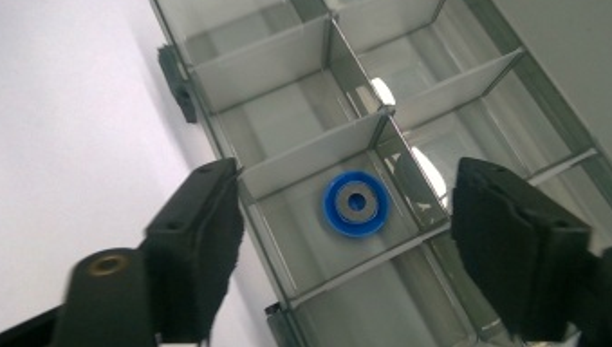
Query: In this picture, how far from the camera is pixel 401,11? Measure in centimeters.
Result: 18.1 cm
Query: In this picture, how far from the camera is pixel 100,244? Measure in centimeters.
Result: 17.7 cm
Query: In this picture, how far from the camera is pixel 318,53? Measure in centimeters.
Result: 18.1 cm
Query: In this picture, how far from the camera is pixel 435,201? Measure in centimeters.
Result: 14.4 cm
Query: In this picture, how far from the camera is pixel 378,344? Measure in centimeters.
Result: 16.6 cm
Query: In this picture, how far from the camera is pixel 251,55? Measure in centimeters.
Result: 16.0 cm
